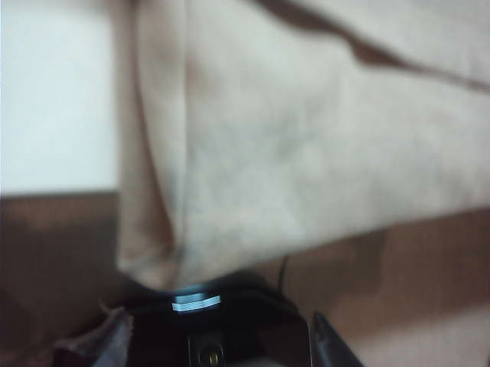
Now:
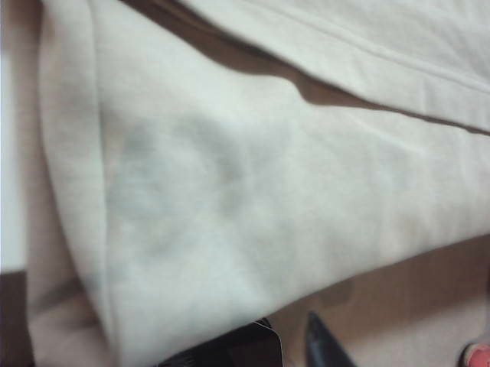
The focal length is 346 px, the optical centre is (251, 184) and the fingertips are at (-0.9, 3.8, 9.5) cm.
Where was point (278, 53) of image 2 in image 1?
[333, 20]
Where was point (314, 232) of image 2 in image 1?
[357, 182]
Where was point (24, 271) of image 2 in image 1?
[117, 192]
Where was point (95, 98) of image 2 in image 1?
[183, 48]
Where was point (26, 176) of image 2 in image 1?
[123, 114]
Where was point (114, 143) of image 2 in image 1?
[195, 87]
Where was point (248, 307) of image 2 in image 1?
[295, 239]
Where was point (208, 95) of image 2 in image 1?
[272, 54]
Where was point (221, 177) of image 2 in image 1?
[278, 125]
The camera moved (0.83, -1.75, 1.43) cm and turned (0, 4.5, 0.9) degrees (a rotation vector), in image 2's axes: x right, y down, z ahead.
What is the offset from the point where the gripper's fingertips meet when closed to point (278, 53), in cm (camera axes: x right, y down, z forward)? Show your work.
In image 1: (333, 20)
Lens distortion: small
With the camera's turn undone = (333, 20) rotated by (0, -4.5, -0.9) degrees = (302, 21)
Disparity in y = 21 − 53 = -32 px
Pixels from centre = 21 − 184 = -163 px
Depth = (focal length × move down − pixels from centre × move ahead) / disparity = (346 × (-1.75) − (-163) × 1.43) / (-32) = (-605.5 − (-233.09)) / (-32) = -372.41 / (-32) = 11.6 cm
Right of the camera = (x − centre x) × depth / focal length = (278 − 251) × 11.6 / 346 = 0.9 cm
Down from the camera = (y − centre y) × depth / focal length = (53 − 184) × 11.6 / 346 = -4.4 cm
Offset = (right, down, depth) − fingertips = (0.9, -4.4, 11.6) − (-0.9, 3.8, 9.5) = (1.8, -8.2, 2.1) cm
Would closing now pinch that exact spot? no
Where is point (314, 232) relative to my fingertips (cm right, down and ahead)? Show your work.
In image 1: (357, 182)
Lens distortion: small
With the camera's turn undone = (357, 182) rotated by (0, -4.5, -0.9) degrees = (328, 181)
Disparity in y = 181 − 232 = -51 px
Pixels from centre = 181 − 184 = -3 px
Depth = (focal length × move down − pixels from centre × move ahead) / disparity = (346 × (-1.75) − (-3) × 1.43) / (-51) = (-605.5 − (-4.29)) / (-51) = -601.21 / (-51) = 11.8 cm
Right of the camera = (x − centre x) × depth / focal length = (314 − 251) × 11.8 / 346 = 2.1 cm
Down from the camera = (y − centre y) × depth / focal length = (232 − 184) × 11.8 / 346 = 1.6 cm
Offset = (right, down, depth) − fingertips = (2.1, 1.6, 11.8) − (-0.9, 3.8, 9.5) = (3.0, -2.2, 2.3) cm
Would closing now pinch that exact spot? no
